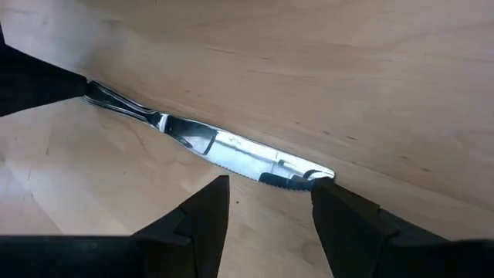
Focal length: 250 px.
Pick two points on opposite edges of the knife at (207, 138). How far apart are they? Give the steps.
Actual size ≈ 1.8 cm
Endpoints: (201, 157), (212, 126)
Apparent size = √((212 - 201)² + (157 - 126)²) = 33 px
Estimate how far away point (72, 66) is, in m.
0.224
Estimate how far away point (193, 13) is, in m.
0.149
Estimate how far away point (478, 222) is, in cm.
7.8
